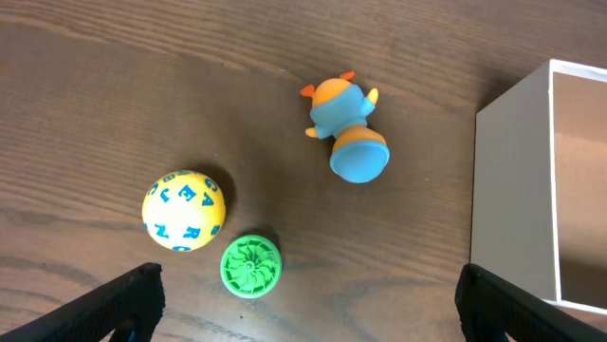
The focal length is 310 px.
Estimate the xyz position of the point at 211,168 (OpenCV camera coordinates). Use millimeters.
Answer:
(-93, -3, 305)

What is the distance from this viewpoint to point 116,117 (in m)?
0.312

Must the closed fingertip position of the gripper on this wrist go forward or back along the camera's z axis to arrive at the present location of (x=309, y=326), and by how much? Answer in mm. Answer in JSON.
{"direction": "forward", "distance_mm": 178}

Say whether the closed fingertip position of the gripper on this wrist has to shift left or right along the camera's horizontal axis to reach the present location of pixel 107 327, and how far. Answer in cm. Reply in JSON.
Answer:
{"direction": "left", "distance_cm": 4.8}

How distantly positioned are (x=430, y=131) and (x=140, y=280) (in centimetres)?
31.3

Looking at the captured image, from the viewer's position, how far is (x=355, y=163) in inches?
10.70

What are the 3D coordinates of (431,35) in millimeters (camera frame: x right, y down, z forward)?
(149, -162, 365)

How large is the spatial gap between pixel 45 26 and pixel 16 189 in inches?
7.19

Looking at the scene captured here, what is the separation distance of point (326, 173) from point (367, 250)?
0.276 ft

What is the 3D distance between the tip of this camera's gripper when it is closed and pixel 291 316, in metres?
0.203

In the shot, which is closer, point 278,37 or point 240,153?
point 240,153

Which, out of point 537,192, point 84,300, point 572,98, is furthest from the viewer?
point 572,98

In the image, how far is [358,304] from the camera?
0.281m

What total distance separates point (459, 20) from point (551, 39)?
0.117m

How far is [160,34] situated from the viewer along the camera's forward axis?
341mm

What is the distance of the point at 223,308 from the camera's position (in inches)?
10.72

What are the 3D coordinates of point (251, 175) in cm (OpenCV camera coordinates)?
(-5.4, 0.4, 30.6)

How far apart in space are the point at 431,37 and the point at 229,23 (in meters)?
0.236

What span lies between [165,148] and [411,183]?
0.250m

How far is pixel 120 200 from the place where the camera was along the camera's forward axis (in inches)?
11.43

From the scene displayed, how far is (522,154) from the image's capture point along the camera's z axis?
0.255m

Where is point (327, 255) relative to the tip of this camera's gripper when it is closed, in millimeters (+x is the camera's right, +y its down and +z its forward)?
(21, 45, 195)

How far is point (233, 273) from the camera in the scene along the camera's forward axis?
256 mm

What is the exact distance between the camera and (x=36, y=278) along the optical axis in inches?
10.55

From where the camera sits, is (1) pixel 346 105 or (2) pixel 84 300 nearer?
(2) pixel 84 300

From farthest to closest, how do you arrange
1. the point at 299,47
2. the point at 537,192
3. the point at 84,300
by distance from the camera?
the point at 299,47
the point at 537,192
the point at 84,300

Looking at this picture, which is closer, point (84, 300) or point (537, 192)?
point (84, 300)
